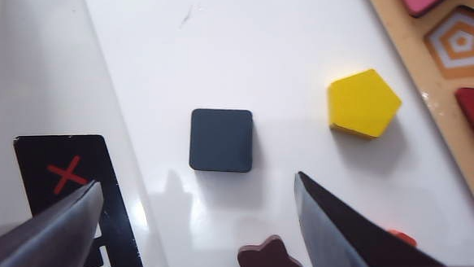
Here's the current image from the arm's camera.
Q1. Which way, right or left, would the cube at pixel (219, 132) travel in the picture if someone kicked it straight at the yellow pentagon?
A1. Right

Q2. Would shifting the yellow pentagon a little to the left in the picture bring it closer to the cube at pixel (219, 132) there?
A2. Yes

